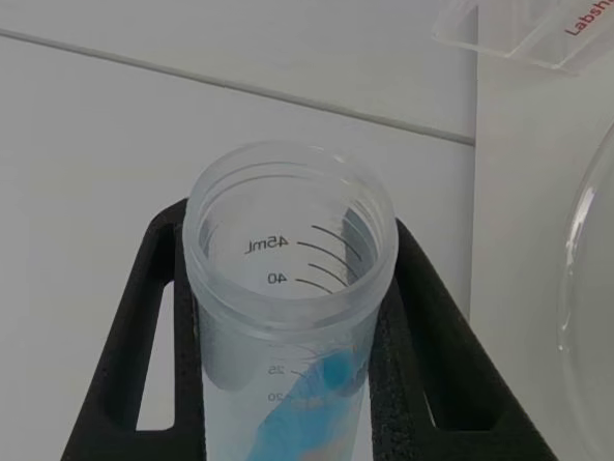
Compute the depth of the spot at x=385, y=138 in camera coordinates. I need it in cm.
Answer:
41.8 centimeters
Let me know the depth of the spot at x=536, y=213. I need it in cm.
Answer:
35.8 centimeters
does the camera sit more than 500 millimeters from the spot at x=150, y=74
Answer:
nope
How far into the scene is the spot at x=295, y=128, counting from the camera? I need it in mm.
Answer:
400 millimeters
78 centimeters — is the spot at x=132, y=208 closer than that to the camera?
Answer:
yep
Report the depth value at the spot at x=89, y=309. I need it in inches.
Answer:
13.0 inches
